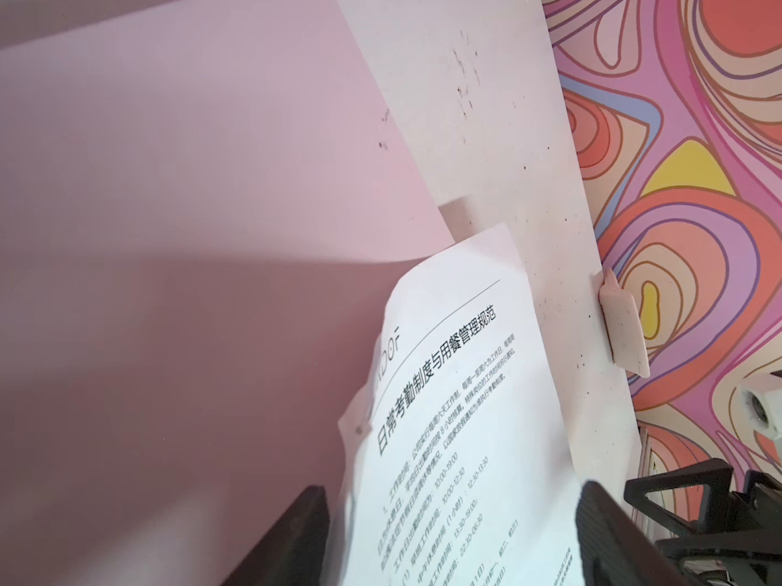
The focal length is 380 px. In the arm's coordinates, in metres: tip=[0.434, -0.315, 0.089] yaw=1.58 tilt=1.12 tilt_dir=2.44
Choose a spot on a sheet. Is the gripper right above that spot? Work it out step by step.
Sheet: at (460, 558)
Where the gripper would land: (280, 483)
Offset right in the image ≈ 0.062 m
Offset up in the image ≈ -0.031 m
Image right, in the arm's axes = (cos(yaw), sin(yaw)) = (cos(1.58), sin(1.58)) = (-0.009, 1.000)
Image up, in the arm's axes = (-sin(yaw), cos(yaw)) = (-1.000, -0.009)
Move = offset right * image right + offset up * image up = 0.062 * (-0.009, 1.000) + (-0.031) * (-1.000, -0.009) = (0.030, 0.062) m
Target = tip + move = (0.434, -0.315) + (0.030, 0.062) = (0.464, -0.253) m
Distance to move = sqrt(0.030^2 + 0.062^2) = 0.069 m
Lined up (within 0.02 m)? 0.069 >= 0.02, so no
